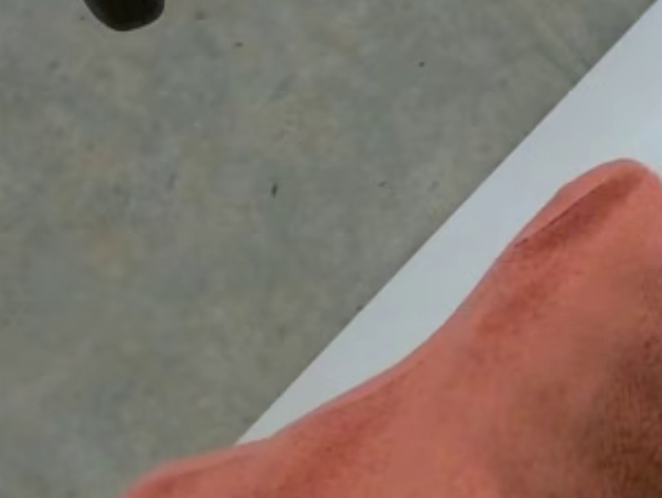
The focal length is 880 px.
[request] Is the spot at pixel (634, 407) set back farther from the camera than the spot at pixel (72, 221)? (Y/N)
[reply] N
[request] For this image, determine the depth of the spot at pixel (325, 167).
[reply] around 59.3 cm
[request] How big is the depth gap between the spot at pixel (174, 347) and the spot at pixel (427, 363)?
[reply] around 24.3 cm
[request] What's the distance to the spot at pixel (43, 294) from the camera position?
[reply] around 59.3 cm
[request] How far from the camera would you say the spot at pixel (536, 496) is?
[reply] around 23.4 cm
